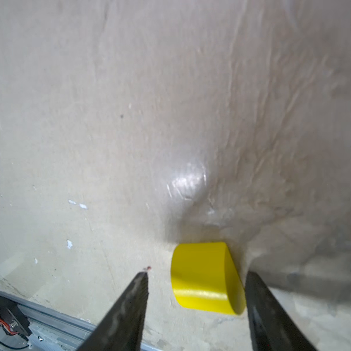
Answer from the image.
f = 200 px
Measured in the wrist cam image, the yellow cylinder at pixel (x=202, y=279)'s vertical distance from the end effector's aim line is 0.7 centimetres up.
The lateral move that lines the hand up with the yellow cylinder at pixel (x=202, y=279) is 0.3 centimetres right.
